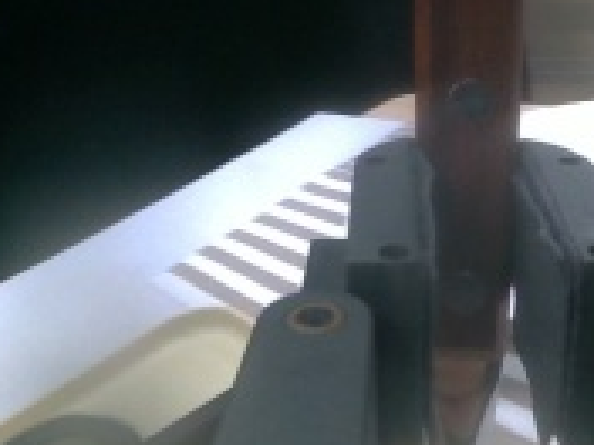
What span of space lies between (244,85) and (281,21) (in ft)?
0.42

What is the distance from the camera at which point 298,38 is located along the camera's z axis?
1197mm

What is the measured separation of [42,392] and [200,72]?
767mm

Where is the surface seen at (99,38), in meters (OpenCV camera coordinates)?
(-0.269, -0.256, 1.042)

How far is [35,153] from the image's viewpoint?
101.2 cm

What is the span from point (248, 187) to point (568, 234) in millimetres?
519

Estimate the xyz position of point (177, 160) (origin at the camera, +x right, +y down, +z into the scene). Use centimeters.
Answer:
(-17.1, -9.3, 110.2)

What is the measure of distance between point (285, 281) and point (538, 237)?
1.172ft

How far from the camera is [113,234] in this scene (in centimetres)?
59.0

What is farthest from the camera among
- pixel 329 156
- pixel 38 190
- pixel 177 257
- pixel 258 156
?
pixel 38 190

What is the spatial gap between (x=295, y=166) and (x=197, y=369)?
24.7 cm

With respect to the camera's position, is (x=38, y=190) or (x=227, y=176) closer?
(x=227, y=176)

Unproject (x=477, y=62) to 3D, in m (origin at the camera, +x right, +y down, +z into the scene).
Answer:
(0.020, -0.018, 0.079)

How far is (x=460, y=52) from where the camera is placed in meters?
0.08

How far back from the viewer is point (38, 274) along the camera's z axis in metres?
0.57

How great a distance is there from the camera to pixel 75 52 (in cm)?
102.8

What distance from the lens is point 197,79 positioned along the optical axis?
111.4 cm

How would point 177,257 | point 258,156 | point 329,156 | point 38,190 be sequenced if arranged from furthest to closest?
point 38,190, point 258,156, point 329,156, point 177,257

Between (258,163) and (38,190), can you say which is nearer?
(258,163)

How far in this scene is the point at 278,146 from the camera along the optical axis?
0.65 metres

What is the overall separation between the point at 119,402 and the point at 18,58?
29.11 inches

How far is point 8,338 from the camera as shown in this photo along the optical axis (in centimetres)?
48.8
